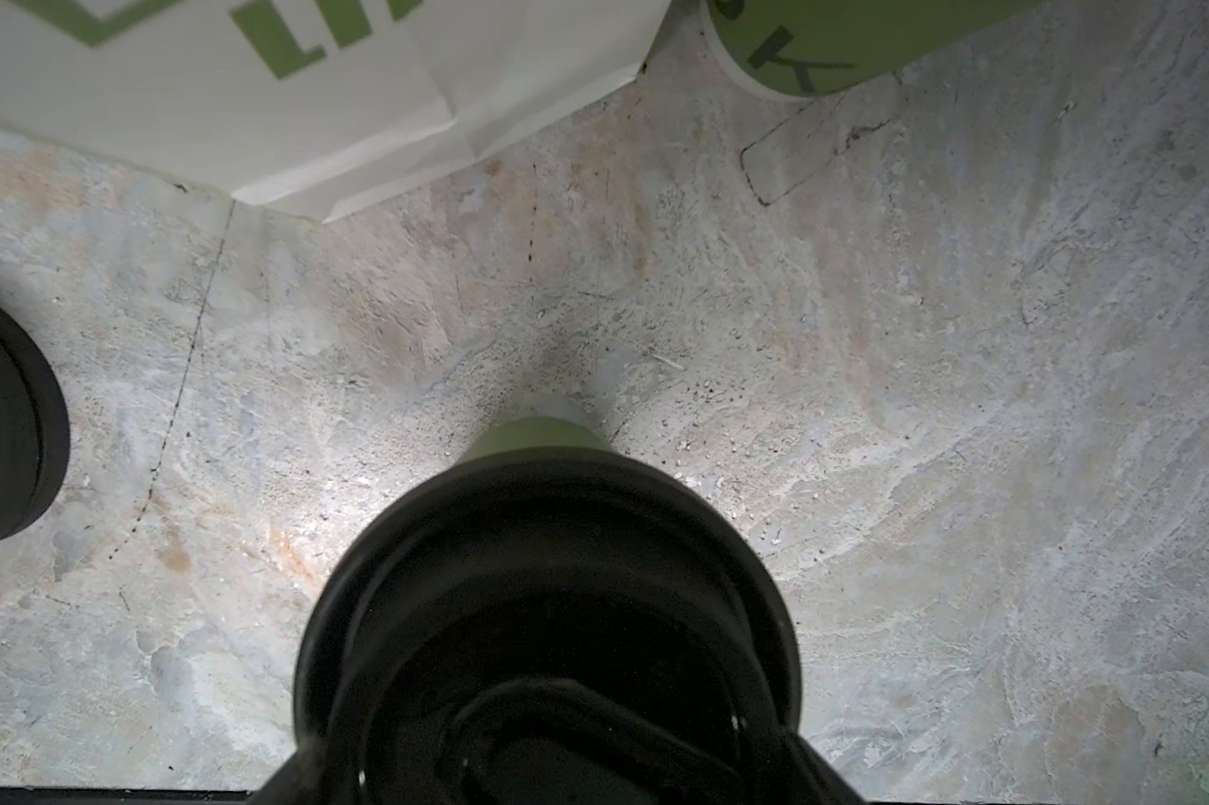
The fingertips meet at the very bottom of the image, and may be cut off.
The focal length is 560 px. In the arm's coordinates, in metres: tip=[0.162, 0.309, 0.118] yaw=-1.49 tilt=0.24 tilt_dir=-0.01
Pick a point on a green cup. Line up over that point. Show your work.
Green cup: pixel (810, 25)
Where the gripper would land: (546, 766)
Gap right in the picture ≈ 0.062 m
Gap up in the picture ≈ 0.132 m
Picture right, in the arm's axes = (cos(yaw), sin(yaw)) = (cos(-1.49), sin(-1.49)) = (0.081, -0.997)
Picture up, in the arm's axes = (-sin(yaw), cos(yaw)) = (0.997, 0.081)
Move = gap right × picture right + gap up × picture up = 0.062 × (0.081, -0.997) + 0.132 × (0.997, 0.081) = (0.137, -0.051) m
New position = tip + move = (0.162, 0.309) + (0.137, -0.051) = (0.299, 0.258) m
Distance to move = √(0.137² + (-0.051)²) = 0.146 m
Lined up before the move (within 0.02 m)? 0.146 ≥ 0.02, so no
